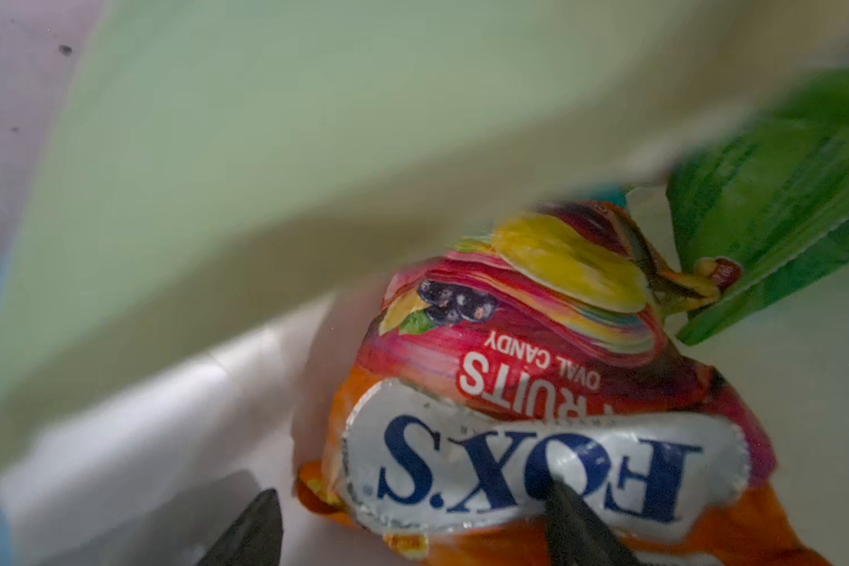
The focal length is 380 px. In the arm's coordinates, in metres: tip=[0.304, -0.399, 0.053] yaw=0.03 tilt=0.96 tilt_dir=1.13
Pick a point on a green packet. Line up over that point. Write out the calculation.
Green packet: at (797, 205)
Where the gripper would land: (408, 504)
Offset right in the picture ≈ 0.094 m
Offset up in the picture ≈ 0.074 m
Picture right, in the arm's axes = (cos(yaw), sin(yaw)) = (cos(0.03), sin(0.03)) = (1.000, 0.030)
Picture up, in the arm's axes = (-sin(yaw), cos(yaw)) = (-0.030, 1.000)
Move = offset right × picture right + offset up × picture up = 0.094 × (1.000, 0.030) + 0.074 × (-0.030, 1.000) = (0.092, 0.077) m
Goal = tip + move = (0.304, -0.399) + (0.092, 0.077) = (0.396, -0.322) m
Length of the move = √(0.092² + 0.077²) = 0.120 m
Lined up before moving (within 0.02 m)? 0.120 ≥ 0.02, so no
